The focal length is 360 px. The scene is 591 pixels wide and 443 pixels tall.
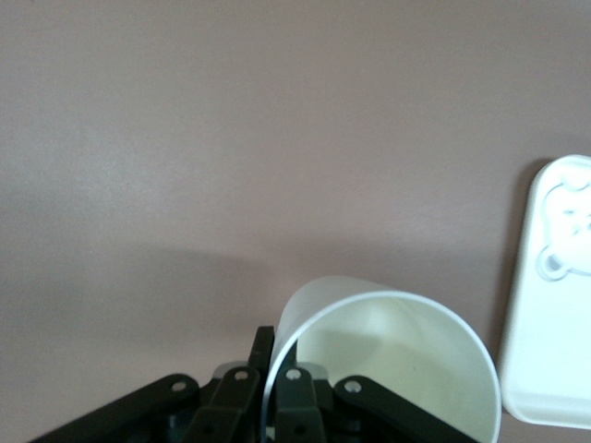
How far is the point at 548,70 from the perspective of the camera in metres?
0.30

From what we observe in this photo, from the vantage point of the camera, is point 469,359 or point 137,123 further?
point 137,123

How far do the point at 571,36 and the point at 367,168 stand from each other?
21.1 cm

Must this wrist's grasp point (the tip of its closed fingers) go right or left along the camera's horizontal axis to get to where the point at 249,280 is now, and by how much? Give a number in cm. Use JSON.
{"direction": "left", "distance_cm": 2.6}

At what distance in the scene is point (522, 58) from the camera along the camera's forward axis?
29.4 cm

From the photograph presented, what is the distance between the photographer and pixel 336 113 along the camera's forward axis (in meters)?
0.28

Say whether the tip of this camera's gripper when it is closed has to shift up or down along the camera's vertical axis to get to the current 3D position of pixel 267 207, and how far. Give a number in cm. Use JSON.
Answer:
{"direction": "up", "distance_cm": 7.6}

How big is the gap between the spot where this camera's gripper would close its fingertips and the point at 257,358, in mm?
34

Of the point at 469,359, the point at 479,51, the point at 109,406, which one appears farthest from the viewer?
the point at 479,51

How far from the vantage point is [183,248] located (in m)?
0.26

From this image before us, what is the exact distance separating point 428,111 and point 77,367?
328 millimetres

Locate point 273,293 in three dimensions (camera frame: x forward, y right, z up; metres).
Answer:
(0.272, -0.019, -0.051)

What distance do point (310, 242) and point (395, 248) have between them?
6.8cm

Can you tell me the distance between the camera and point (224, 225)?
0.27 meters

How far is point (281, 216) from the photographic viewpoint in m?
0.27

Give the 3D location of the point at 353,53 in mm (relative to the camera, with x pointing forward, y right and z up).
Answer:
(276, 42, 134)

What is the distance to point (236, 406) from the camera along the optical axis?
0.10m

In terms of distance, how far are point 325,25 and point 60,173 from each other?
0.22m

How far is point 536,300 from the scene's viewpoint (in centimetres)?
29.7

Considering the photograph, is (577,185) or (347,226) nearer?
(347,226)

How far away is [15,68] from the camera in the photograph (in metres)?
0.24

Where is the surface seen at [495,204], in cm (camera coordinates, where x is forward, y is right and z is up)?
(29.4, 16.3, 1.7)

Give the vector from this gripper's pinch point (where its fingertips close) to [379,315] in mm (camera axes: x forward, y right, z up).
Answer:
(25, 53, 15)

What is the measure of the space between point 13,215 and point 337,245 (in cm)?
23.2

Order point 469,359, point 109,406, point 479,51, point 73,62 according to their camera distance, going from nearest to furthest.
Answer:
point 109,406, point 469,359, point 73,62, point 479,51

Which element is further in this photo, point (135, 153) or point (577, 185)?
point (577, 185)

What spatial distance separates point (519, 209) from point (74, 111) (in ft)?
1.16
